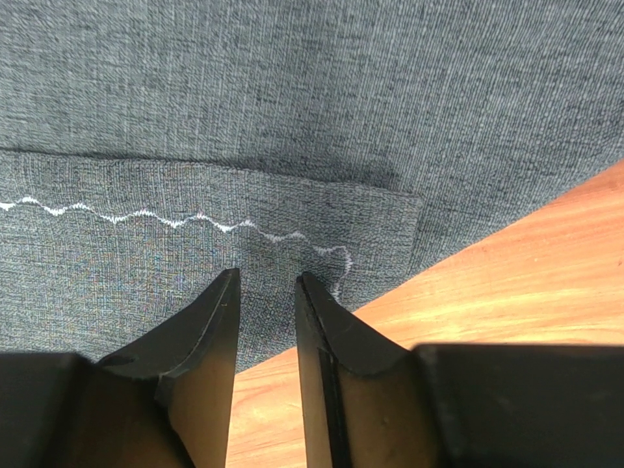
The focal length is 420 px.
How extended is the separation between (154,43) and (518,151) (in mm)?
124

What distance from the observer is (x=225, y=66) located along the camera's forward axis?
0.14 m

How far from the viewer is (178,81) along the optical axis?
13.7cm

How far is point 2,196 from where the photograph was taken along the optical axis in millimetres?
149

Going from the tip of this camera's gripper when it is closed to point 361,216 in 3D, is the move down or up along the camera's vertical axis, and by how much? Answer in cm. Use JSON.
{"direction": "up", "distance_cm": 2.3}

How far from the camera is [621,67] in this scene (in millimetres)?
133

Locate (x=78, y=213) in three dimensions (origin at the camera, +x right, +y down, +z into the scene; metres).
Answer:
(-0.090, -0.008, 0.152)

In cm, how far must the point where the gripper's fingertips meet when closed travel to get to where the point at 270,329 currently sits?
3.1

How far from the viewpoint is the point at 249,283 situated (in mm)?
163

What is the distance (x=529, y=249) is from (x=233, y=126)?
4.63 inches

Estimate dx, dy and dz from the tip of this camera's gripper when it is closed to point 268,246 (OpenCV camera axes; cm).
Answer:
(0.0, -1.2, 0.9)

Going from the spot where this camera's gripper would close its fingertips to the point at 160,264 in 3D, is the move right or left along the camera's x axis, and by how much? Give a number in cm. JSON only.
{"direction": "left", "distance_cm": 4.4}

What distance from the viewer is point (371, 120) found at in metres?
0.14

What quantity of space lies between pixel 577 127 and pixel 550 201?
0.079ft

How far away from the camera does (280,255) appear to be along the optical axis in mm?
159

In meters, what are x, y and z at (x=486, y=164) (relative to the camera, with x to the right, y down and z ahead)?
(0.057, -0.023, 0.145)

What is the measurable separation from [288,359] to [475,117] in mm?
120

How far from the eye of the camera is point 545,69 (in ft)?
0.44

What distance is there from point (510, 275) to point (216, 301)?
0.384ft

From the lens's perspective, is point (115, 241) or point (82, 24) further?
point (115, 241)

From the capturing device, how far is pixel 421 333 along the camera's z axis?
0.587 ft

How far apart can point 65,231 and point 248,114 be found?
0.09 metres

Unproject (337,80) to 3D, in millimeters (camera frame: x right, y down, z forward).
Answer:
(8, -50, 137)

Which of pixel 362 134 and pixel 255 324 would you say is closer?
pixel 362 134
